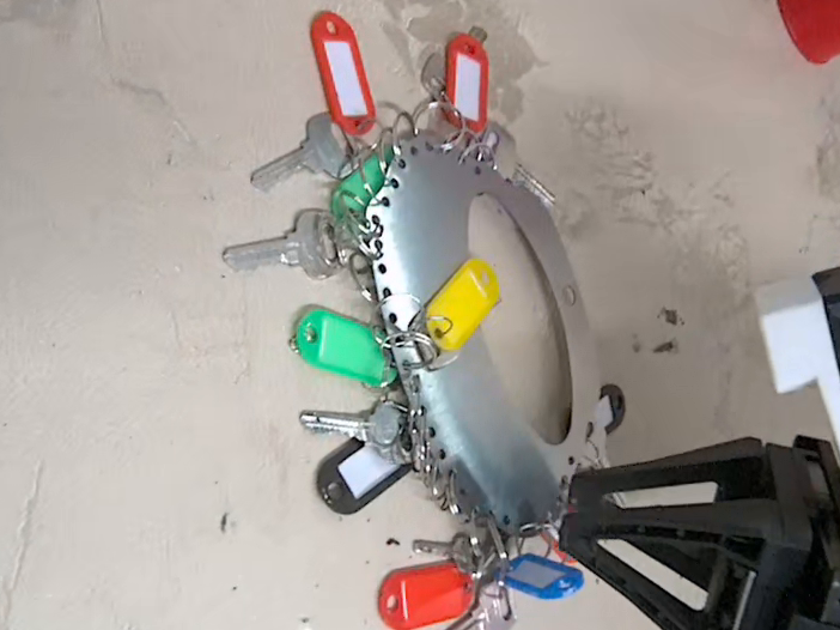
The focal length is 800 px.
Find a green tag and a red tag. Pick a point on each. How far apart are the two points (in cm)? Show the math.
Green tag: at (341, 345), depth: about 31.7 cm
Red tag: at (333, 35), depth: about 33.6 cm
Gap across the image: about 12.2 cm
Depth gap = 33.6 - 31.7 = 1.9 cm
Total distance = sqrt(gap across the image^2 + depth gap^2) = sqrt(12.2^2 + 1.9^2) = 12.3 cm
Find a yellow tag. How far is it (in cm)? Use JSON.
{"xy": [468, 295], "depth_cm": 34.9}
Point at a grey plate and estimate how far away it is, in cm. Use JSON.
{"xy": [476, 440], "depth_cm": 35.5}
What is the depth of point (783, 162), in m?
0.564
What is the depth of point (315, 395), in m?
0.315
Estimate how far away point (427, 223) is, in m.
0.353
